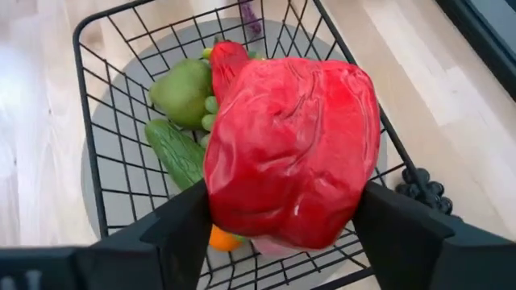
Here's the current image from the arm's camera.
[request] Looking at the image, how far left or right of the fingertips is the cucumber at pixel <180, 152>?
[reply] Left: 8.7 centimeters
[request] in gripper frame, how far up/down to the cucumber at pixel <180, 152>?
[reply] Down: 4.0 centimeters
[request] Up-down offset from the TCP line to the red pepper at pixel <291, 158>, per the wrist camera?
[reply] Up: 2.5 centimeters
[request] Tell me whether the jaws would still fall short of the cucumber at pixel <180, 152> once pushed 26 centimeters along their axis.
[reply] No
